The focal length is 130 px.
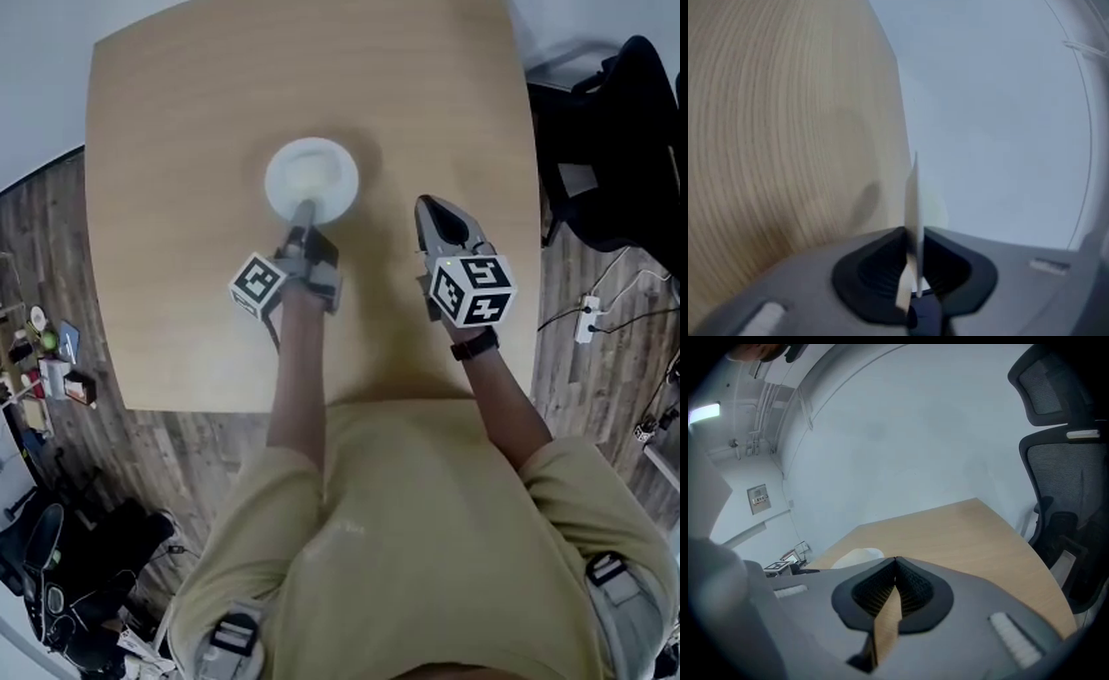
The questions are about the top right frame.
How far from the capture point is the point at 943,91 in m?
0.55

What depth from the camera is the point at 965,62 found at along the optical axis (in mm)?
500

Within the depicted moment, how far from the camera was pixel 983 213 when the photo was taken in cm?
64.4

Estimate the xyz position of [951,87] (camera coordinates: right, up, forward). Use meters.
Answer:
(0.257, 0.389, 0.540)

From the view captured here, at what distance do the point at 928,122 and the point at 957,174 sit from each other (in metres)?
0.30

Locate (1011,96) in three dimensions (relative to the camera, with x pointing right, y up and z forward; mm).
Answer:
(587, 372, 490)

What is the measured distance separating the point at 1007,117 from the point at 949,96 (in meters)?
0.32

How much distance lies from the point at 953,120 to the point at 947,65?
290 millimetres

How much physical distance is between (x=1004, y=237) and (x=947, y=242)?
979 mm

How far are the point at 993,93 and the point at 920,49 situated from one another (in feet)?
1.44

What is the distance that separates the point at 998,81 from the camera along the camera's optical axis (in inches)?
19.14

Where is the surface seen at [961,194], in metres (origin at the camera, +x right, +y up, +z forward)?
(0.333, -0.144, 0.642)

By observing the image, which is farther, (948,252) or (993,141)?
(993,141)

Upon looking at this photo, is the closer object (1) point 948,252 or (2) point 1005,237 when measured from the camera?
(1) point 948,252

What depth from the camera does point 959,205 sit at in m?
0.66

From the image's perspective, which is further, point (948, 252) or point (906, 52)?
point (906, 52)

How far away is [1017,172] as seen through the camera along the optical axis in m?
0.56

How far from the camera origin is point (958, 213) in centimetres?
66.7

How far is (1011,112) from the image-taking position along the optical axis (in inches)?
20.04

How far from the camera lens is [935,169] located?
2.084ft

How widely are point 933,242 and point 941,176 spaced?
0.59 meters
